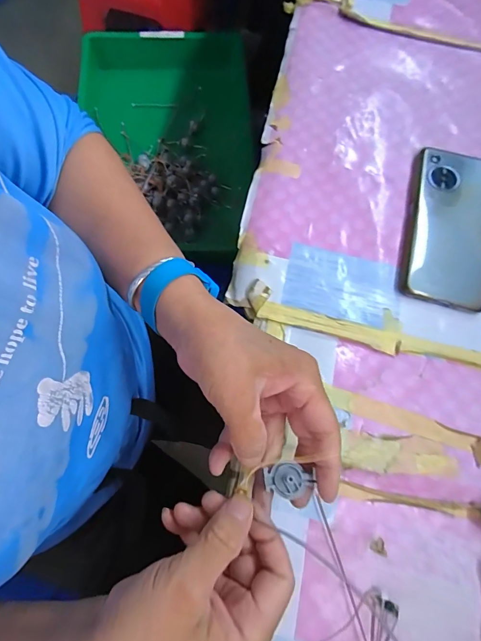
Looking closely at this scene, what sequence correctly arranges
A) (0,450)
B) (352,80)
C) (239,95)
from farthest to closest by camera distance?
(239,95)
(352,80)
(0,450)

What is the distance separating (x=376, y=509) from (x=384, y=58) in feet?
1.57

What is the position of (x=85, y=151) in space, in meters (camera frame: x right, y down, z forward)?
(-0.136, -0.144, 0.299)

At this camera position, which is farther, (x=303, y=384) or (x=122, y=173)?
(x=122, y=173)

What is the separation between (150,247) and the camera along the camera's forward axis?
11.24 inches

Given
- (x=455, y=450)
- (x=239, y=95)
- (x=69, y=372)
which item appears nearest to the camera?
(x=69, y=372)

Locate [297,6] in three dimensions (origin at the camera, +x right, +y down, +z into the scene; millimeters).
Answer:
(63, -379, 462)

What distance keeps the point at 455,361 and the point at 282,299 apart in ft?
0.53

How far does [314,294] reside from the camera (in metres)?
0.35

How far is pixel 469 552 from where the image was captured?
1.004 feet

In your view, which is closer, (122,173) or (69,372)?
(69,372)

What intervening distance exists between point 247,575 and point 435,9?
0.63 meters

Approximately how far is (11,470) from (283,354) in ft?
0.62

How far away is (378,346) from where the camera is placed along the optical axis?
0.34 meters

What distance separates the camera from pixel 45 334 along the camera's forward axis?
0.22 m

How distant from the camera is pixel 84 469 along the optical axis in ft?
0.92

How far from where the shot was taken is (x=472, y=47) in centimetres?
46.7

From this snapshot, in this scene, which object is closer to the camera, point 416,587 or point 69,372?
point 69,372

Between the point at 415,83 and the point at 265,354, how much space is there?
0.39m

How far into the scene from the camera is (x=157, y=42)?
842 mm

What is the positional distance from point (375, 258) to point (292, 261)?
8.1 centimetres

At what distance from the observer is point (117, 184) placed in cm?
30.0

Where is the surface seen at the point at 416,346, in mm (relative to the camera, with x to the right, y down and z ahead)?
(152, 25, 344)
